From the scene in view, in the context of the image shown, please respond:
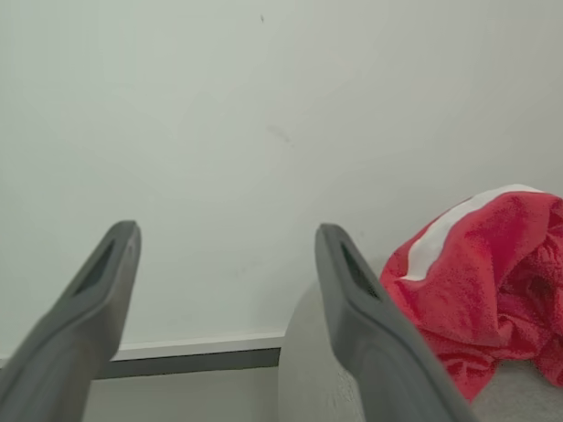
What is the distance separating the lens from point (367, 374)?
77 millimetres

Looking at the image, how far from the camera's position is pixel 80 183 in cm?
64.6

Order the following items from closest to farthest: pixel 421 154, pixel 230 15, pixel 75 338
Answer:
pixel 75 338 → pixel 230 15 → pixel 421 154

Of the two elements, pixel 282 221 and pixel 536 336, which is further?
pixel 282 221

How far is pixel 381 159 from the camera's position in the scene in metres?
0.696

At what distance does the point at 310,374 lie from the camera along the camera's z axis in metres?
0.407

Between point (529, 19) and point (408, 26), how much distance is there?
0.171 meters

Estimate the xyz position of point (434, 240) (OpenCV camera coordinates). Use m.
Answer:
(0.104, 0.020, 0.321)

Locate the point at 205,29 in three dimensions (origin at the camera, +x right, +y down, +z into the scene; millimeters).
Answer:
(-103, -244, 591)

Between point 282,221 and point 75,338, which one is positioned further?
point 282,221

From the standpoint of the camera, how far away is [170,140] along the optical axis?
64.1 cm

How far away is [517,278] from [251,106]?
43.3 cm

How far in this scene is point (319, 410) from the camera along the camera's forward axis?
370mm

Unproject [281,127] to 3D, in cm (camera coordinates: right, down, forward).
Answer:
(-0.2, -12.3, 65.6)

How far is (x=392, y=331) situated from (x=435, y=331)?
0.790ft

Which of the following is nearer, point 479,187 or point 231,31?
point 231,31

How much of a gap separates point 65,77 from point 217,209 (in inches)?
11.39

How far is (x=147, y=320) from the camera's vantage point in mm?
754

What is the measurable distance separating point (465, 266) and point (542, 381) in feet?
0.335

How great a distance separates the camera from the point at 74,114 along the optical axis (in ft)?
1.994

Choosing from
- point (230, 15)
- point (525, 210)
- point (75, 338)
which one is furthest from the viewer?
point (230, 15)

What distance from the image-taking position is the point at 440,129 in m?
0.690

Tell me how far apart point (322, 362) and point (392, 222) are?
38.8cm
